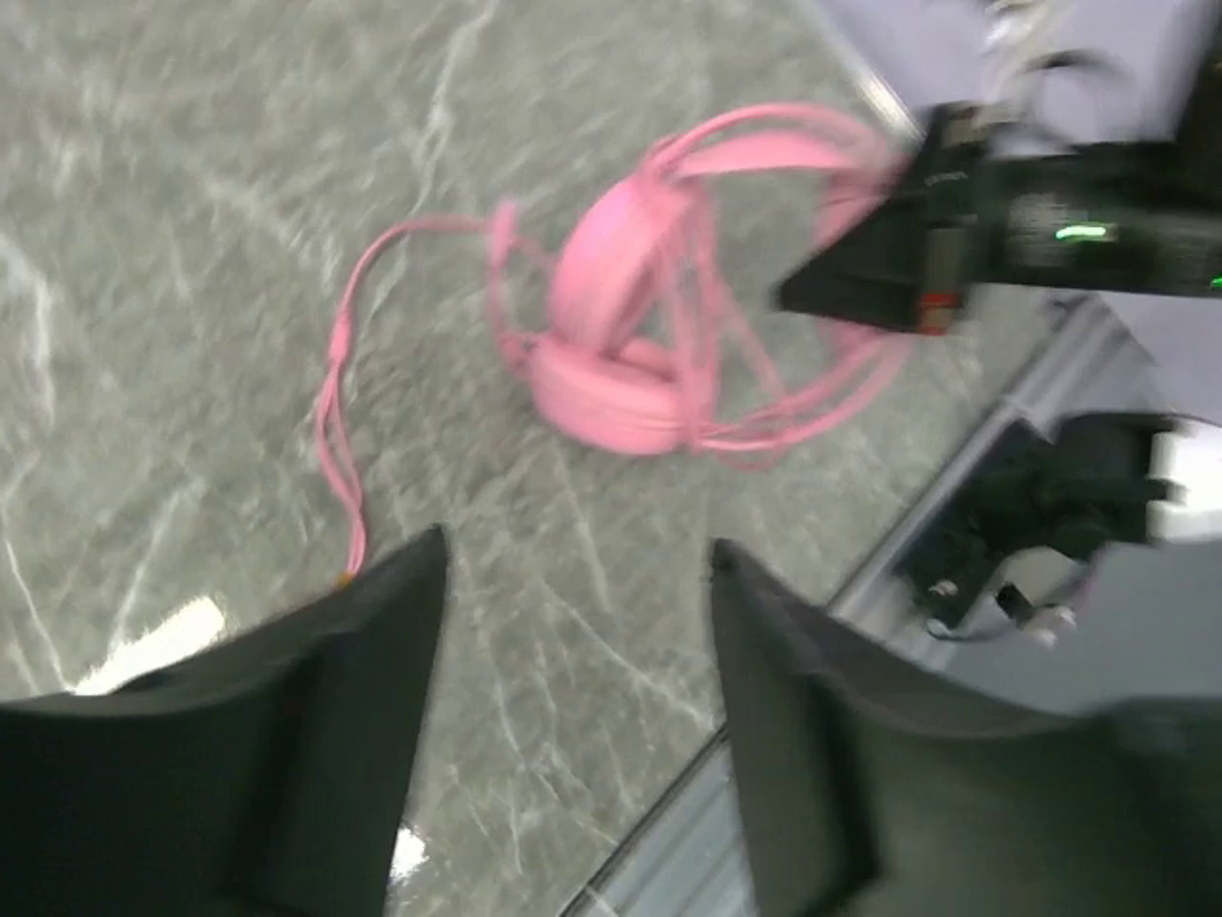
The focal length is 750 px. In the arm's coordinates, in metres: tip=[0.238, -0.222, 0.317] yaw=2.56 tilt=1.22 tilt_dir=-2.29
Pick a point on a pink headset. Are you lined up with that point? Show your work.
Pink headset: pixel (631, 396)
Where the gripper would land if it went straight down: (404, 648)
Offset right in the image ~ 0.093 m
Offset up in the image ~ 0.127 m
Image right, in the arm's axes = (cos(yaw), sin(yaw)) = (cos(2.56), sin(2.56)) = (-0.836, 0.549)
Image up, in the arm's axes = (-sin(yaw), cos(yaw)) = (-0.549, -0.836)
Move = offset right * image right + offset up * image up = 0.093 * (-0.836, 0.549) + 0.127 * (-0.549, -0.836) = (-0.147, -0.055) m
Goal = tip + move = (0.238, -0.222) + (-0.147, -0.055) = (0.091, -0.277) m
Distance to move = sqrt((-0.147)**2 + (-0.055)**2) = 0.157 m
Lined up (within 0.02 m)? 0.157 >= 0.02, so no
